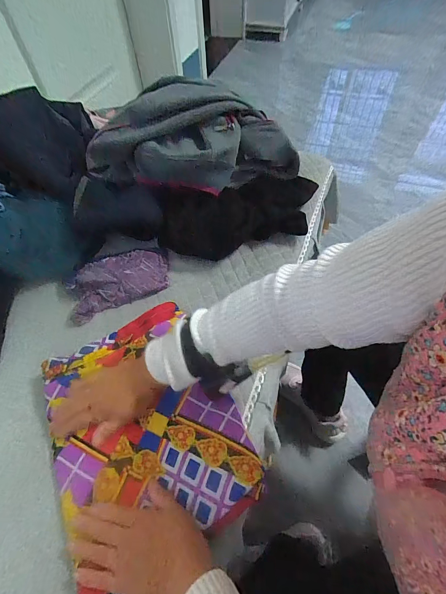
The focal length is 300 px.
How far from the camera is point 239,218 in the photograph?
0.563m

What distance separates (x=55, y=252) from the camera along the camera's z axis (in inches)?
21.31

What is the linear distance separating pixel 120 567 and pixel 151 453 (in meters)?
0.110

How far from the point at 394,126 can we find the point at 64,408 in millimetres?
1405

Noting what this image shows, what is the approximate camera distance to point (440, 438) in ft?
0.570

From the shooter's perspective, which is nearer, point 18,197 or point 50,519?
point 50,519

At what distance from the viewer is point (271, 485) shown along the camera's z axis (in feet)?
2.329

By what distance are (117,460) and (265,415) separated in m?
0.208

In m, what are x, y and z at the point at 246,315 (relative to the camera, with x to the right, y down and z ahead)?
(0.024, 0.019, 0.313)

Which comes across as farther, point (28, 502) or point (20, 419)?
point (20, 419)

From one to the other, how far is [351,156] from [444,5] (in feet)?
1.546

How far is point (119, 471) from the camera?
1.230ft

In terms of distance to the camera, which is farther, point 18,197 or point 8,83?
point 8,83

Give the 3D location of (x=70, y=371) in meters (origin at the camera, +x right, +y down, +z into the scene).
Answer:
(-0.221, 0.108, 0.436)

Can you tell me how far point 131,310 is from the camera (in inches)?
20.75

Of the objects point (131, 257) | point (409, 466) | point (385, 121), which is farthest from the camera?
point (385, 121)

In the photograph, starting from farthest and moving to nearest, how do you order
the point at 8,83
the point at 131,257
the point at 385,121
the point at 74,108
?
the point at 385,121 > the point at 8,83 > the point at 74,108 > the point at 131,257

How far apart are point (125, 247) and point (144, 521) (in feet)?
1.373

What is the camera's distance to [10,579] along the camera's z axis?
33.6cm

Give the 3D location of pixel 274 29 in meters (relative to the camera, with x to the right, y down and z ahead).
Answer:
(0.315, -1.625, 1.830)

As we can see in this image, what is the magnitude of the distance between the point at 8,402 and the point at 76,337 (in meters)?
0.127

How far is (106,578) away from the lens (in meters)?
0.310

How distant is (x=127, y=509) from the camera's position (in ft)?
1.132
